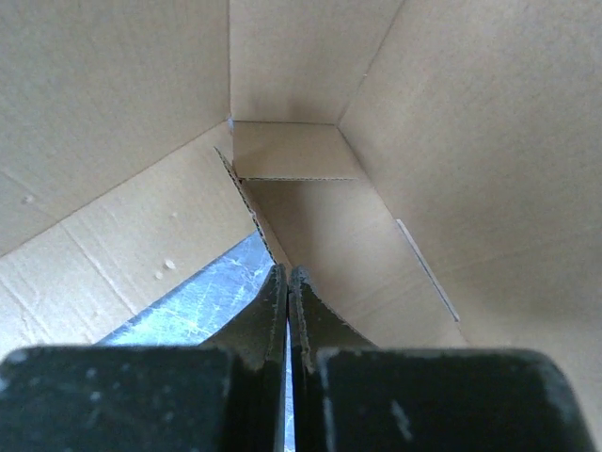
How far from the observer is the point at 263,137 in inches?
8.26

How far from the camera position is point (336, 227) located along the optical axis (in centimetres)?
21.1

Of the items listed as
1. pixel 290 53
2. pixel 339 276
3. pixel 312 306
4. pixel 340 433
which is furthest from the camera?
pixel 339 276

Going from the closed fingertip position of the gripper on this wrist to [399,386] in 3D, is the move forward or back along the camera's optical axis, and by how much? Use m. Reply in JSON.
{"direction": "back", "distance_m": 0.117}

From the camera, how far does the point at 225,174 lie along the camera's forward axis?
21.9 centimetres

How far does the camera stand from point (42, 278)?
0.21 metres

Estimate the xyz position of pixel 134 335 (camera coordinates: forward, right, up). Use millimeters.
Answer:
(215, -89, -59)

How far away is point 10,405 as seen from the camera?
31mm

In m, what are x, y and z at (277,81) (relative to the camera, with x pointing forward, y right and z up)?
(0.196, -0.012, 0.070)

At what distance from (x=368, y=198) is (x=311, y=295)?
0.11m

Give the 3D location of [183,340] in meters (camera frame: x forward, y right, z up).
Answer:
(0.216, -0.063, -0.061)

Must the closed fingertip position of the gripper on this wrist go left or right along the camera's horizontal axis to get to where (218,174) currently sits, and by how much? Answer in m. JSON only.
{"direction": "left", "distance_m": 0.040}

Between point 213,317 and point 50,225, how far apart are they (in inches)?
3.87

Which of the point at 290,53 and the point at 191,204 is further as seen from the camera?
the point at 191,204

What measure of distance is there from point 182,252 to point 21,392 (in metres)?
0.19

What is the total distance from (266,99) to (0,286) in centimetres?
17.1

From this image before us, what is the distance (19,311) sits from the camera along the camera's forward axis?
21.0 cm

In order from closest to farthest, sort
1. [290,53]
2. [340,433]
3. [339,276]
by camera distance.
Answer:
[340,433], [290,53], [339,276]

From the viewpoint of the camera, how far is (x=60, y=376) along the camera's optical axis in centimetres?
3.2

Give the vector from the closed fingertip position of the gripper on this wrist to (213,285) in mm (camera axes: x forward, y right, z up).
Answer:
(69, -42, -15)

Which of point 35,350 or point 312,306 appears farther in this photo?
point 312,306

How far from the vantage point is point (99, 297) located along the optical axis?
213 mm

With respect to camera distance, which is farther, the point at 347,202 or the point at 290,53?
the point at 347,202

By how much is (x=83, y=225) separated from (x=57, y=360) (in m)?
0.20

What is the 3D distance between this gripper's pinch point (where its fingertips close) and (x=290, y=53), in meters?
0.10

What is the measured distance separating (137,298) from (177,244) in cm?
3.5

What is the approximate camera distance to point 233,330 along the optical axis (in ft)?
0.28
